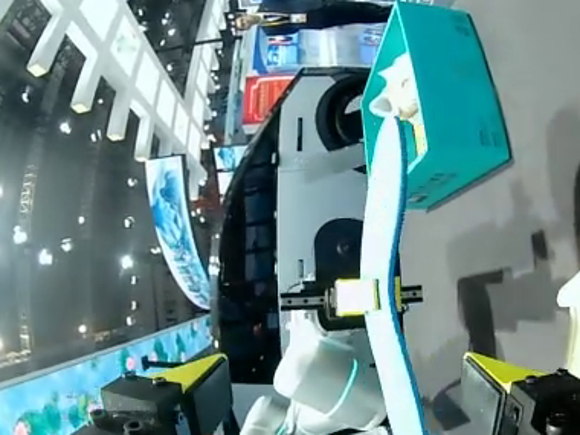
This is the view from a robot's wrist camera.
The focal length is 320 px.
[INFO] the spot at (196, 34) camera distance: 6.7 m
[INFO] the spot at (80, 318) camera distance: 4.7 m
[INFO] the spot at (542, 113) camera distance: 0.3 m
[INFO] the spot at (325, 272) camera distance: 0.3 m
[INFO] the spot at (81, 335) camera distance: 4.6 m
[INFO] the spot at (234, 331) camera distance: 2.7 m
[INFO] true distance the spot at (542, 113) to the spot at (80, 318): 6.3 m
